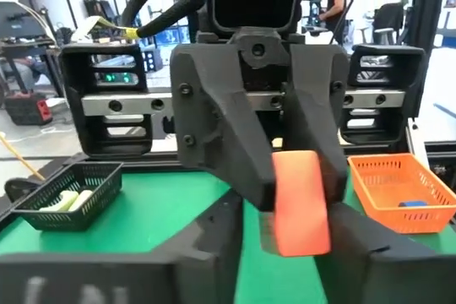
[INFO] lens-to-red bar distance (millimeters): 82
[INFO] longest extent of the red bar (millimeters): 31
